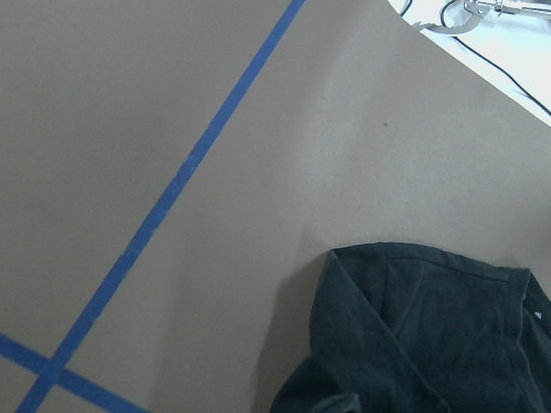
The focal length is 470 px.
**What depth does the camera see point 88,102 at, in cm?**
32.8 cm

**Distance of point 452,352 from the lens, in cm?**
36.3 cm

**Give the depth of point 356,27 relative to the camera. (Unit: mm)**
429 mm

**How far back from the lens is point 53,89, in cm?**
32.3 cm

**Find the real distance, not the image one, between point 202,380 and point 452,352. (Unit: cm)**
19.3 cm

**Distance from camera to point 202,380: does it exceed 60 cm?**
no

